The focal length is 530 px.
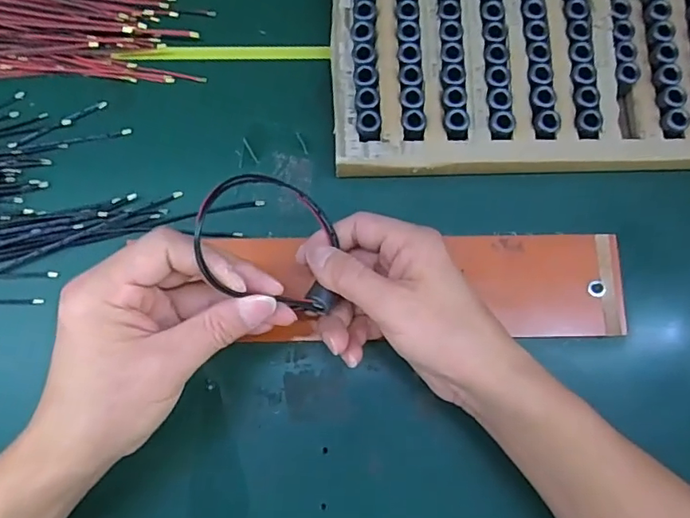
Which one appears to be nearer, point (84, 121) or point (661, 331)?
point (661, 331)

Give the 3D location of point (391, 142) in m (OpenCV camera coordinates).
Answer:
(0.033, -0.081, 0.368)

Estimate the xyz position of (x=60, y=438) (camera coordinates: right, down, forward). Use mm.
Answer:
(-135, 85, 261)

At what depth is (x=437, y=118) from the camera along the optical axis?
37.6 cm

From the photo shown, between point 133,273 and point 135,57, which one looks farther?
point 135,57

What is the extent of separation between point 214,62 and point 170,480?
0.303 m

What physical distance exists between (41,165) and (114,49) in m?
0.103

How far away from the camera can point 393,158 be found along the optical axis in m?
0.377

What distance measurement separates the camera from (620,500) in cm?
27.8

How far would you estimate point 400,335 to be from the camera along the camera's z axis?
289 mm

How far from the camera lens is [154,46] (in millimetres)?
411

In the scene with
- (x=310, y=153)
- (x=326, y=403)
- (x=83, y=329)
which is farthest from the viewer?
(x=310, y=153)

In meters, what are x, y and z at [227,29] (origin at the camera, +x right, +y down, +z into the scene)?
(-0.092, -0.181, 0.423)

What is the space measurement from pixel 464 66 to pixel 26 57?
0.330 metres

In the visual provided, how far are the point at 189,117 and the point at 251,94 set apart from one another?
5.0 centimetres

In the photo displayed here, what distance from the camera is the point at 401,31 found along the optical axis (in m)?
0.386

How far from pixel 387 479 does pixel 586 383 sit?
15.3 centimetres

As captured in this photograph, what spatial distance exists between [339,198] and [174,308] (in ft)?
0.505

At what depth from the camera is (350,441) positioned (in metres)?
0.363

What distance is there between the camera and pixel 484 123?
0.375m

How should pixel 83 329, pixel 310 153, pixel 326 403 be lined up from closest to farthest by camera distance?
1. pixel 83 329
2. pixel 326 403
3. pixel 310 153

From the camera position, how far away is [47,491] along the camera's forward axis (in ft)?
0.876
